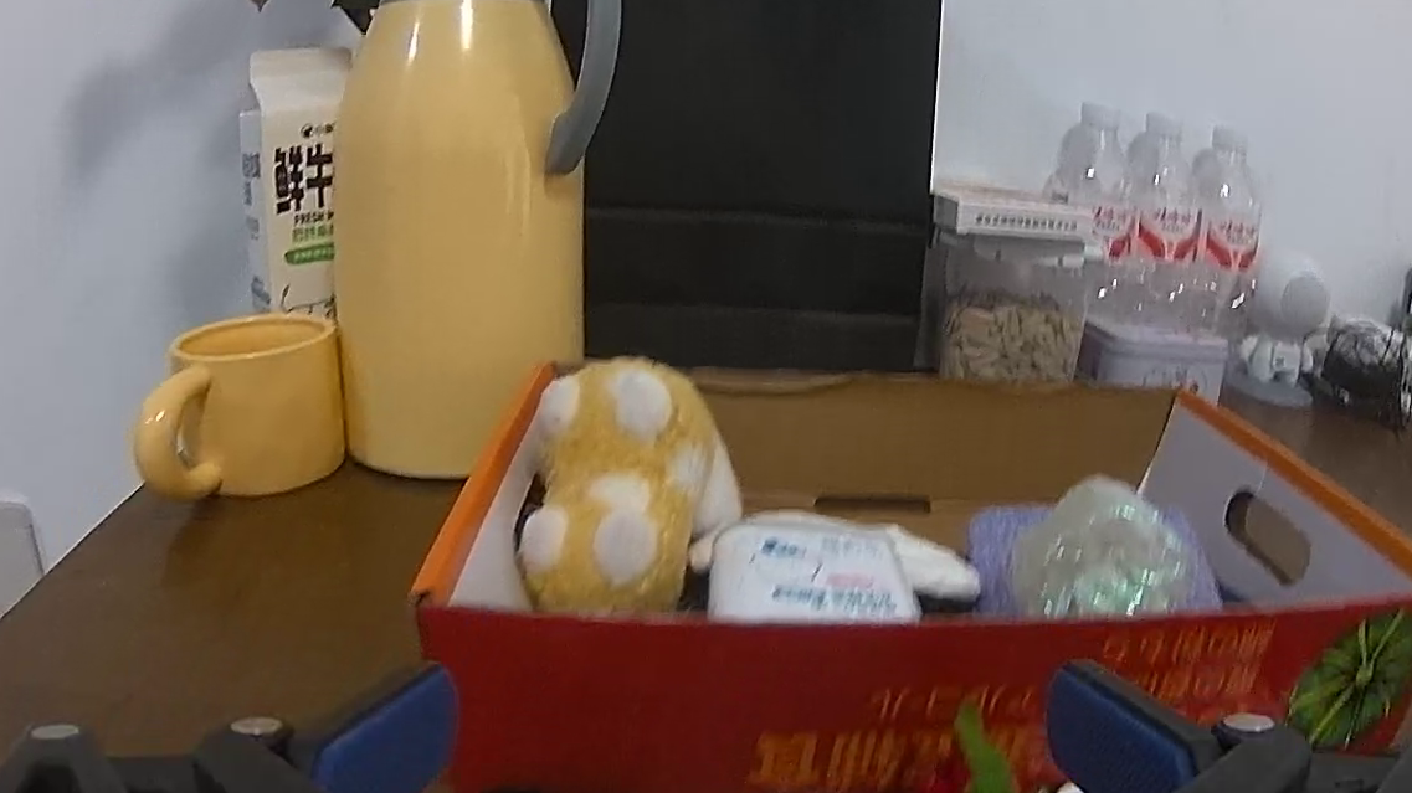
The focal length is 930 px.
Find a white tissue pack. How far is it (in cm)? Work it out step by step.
Pixel: (814, 585)
Edge pixels: (710, 569), (902, 569)
Size in the image = 902 − 710 = 192 px
Real size ≈ 5.9 cm
Depth = focal length × real size / size in the image = 930 × 5.9 / 192 = 28.6 cm
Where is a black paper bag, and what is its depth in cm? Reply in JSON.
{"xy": [759, 134], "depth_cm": 57.6}
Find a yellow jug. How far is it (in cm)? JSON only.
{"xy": [458, 206], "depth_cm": 42.9}
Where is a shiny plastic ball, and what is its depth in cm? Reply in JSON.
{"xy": [1108, 556], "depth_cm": 27.1}
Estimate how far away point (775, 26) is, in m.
0.554
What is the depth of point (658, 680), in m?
0.229
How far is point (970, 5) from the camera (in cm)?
65.8
